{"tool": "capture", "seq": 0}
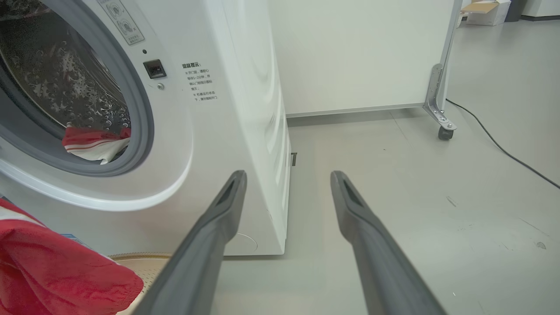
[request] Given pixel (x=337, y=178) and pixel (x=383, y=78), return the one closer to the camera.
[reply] Pixel (x=337, y=178) is closest.
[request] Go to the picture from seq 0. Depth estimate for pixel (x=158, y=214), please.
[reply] Around 40.1cm.
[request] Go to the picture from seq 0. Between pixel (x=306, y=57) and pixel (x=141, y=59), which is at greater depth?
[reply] Pixel (x=306, y=57), it's more distant.
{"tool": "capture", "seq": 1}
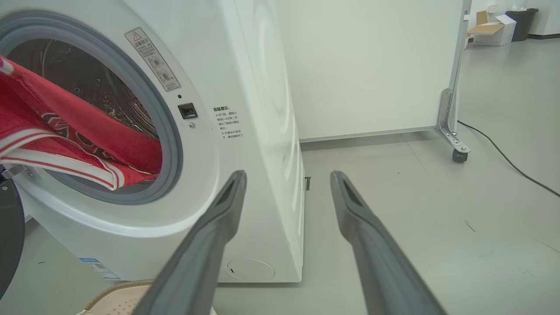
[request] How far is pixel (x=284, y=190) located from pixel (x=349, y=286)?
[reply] The distance is about 28.7cm.
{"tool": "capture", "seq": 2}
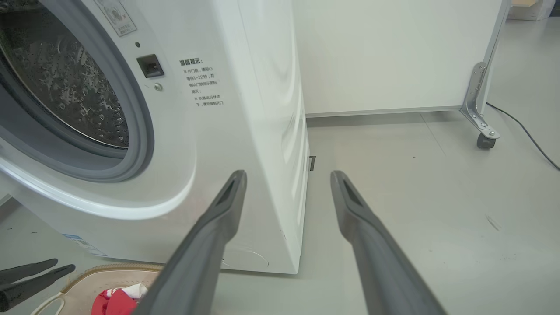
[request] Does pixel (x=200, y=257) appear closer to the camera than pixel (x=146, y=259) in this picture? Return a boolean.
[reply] true
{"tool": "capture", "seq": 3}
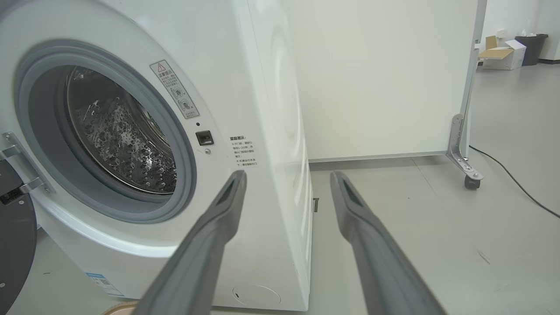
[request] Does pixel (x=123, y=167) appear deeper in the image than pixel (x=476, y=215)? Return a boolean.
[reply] false
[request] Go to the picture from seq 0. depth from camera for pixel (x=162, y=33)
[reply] Somewhere near 20.9cm.
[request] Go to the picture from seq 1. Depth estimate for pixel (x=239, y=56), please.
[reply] About 23.5cm.
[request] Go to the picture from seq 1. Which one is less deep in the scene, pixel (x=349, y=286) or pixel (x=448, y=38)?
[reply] Pixel (x=349, y=286) is in front.
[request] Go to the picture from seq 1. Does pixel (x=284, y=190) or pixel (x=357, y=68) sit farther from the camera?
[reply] It's pixel (x=357, y=68).
